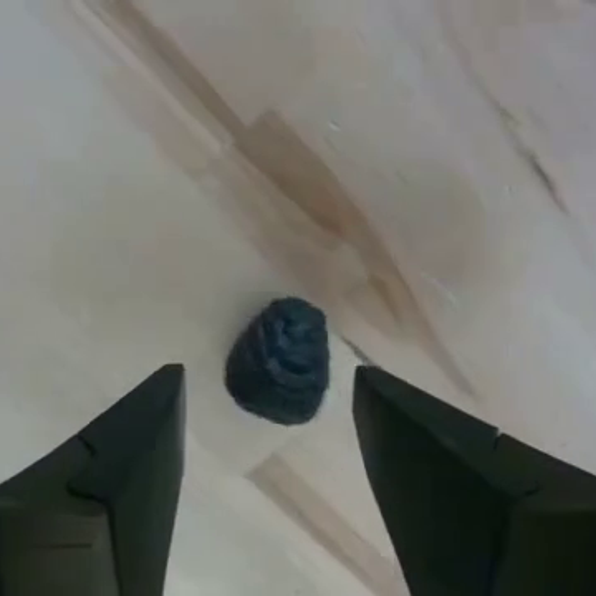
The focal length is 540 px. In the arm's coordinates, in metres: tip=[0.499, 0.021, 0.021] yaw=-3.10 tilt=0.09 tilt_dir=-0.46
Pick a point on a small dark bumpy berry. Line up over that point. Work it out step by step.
Small dark bumpy berry: at (277, 378)
Spot straight below the gripper: (282, 367)
Offset right in the picture: about -0.001 m
Offset up in the picture: about -0.002 m
Picture right, in the arm's axes = (cos(yaw), sin(yaw)) = (cos(-3.10), sin(-3.10)) = (-0.999, -0.042)
Picture up, in the arm's axes = (-sin(yaw), cos(yaw)) = (0.042, -0.999)
Move = offset right * picture right + offset up * picture up = -0.001 * (-0.999, -0.042) + (-0.002) * (0.042, -0.999) = (0.001, 0.002) m
New position = tip + move = (0.499, 0.021) + (0.001, 0.002) = (0.500, 0.023) m
Length of the move = sqrt(0.001^2 + 0.002^2) = 0.002 m
Already lined up (within 0.02 m)? 0.002 < 0.02, so yes
